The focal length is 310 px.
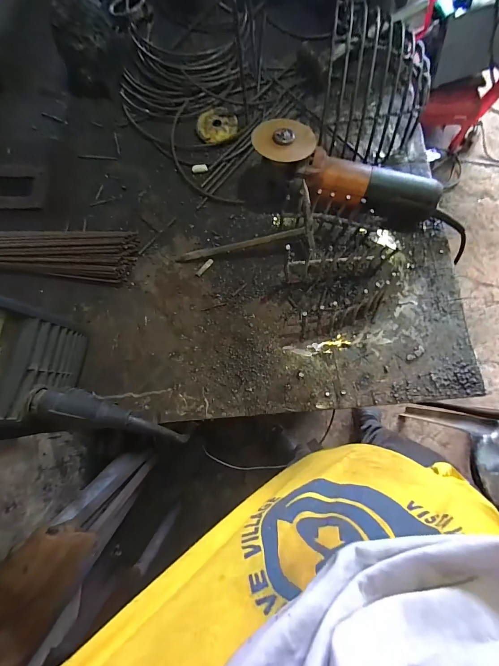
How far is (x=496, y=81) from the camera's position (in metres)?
1.253

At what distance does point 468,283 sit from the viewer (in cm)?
141.1

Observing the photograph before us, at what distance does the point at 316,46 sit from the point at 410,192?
0.347m

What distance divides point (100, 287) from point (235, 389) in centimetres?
27.0

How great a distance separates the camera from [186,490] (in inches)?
47.66

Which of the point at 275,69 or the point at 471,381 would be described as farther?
the point at 275,69

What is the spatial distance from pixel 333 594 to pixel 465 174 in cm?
187.8

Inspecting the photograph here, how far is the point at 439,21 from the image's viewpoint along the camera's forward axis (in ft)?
3.593

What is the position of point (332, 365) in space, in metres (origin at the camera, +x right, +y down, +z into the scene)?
(0.123, 0.049, 0.453)

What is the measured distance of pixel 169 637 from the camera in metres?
0.171

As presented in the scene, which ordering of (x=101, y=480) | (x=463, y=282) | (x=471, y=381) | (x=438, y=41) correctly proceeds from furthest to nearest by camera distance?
(x=463, y=282) → (x=438, y=41) → (x=101, y=480) → (x=471, y=381)

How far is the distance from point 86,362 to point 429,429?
131.3 cm

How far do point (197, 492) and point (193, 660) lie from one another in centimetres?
117.3

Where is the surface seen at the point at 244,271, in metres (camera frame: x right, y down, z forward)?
(-0.008, -0.098, 0.491)

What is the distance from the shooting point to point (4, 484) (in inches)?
29.62

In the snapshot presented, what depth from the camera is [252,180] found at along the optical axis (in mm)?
520

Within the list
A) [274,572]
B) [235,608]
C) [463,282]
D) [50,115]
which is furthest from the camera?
[463,282]

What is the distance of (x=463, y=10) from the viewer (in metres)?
1.061

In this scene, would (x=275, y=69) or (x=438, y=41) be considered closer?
(x=275, y=69)

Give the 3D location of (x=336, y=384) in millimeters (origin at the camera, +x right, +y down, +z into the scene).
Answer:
(126, 75, 445)

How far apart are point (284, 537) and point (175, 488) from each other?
109.3 cm

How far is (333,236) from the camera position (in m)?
0.497

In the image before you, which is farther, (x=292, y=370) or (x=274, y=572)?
(x=292, y=370)
